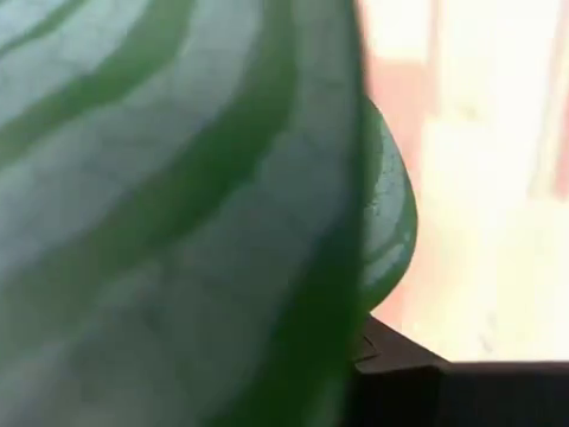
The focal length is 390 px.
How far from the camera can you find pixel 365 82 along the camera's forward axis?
0.225m

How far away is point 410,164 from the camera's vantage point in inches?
8.85

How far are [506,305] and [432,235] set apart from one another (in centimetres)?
5.4

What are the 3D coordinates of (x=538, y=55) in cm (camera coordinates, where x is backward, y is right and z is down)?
(-21.5, 13.5, -8.4)

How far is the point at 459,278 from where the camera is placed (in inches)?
8.74

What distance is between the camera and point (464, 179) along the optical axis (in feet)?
0.725

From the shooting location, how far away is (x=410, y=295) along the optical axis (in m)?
0.226

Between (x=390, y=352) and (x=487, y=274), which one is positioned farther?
(x=487, y=274)

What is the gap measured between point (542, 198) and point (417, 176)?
0.064 m

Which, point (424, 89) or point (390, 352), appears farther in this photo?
point (424, 89)

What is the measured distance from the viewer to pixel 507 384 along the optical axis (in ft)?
0.119

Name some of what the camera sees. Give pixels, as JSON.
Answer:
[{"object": "striped leaf", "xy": [109, 214]}]

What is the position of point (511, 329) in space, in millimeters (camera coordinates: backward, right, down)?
(-219, 124, 63)

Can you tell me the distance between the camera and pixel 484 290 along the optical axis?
0.220m

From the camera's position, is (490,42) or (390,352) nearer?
(390,352)

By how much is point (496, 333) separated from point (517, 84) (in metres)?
0.136

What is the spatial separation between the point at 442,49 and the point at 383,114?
1.86 inches

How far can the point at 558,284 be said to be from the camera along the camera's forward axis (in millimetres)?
215
